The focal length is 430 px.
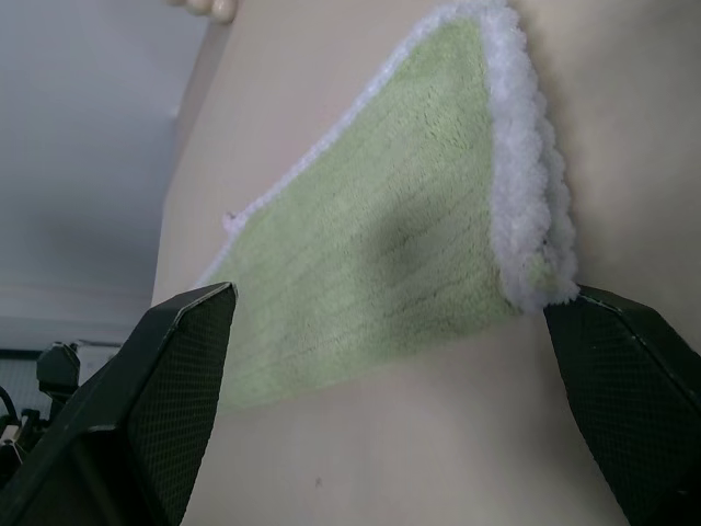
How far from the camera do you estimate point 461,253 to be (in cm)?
10.1

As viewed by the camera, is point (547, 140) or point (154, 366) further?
point (547, 140)

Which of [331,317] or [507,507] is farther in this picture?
[331,317]

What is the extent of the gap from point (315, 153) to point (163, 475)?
15.0 centimetres

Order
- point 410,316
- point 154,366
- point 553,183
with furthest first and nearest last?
point 410,316 > point 553,183 > point 154,366

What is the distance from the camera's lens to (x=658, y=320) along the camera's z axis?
0.230 feet

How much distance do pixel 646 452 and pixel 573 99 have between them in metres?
0.073

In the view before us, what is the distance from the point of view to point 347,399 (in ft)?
0.500

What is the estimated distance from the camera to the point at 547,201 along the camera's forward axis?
8.6 centimetres

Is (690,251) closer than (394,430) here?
Yes

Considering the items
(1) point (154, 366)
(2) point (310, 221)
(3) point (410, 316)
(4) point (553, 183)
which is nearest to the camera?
(1) point (154, 366)

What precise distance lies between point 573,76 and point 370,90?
0.254 feet

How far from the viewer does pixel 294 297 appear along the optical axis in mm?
192

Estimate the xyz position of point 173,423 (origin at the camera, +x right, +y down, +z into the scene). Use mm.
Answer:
(-27, 25, 66)

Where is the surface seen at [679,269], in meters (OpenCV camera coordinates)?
(0.061, 0.001, 0.077)

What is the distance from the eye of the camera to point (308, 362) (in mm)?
175

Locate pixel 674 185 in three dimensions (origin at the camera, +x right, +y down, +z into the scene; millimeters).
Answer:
(61, -14, 78)

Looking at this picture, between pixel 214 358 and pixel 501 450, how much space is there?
0.227 ft

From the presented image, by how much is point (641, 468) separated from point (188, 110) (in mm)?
738

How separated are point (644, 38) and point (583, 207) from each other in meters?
0.036

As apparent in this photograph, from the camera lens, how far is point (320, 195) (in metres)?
0.184

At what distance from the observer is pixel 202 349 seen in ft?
0.257

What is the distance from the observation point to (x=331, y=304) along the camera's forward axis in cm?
16.4
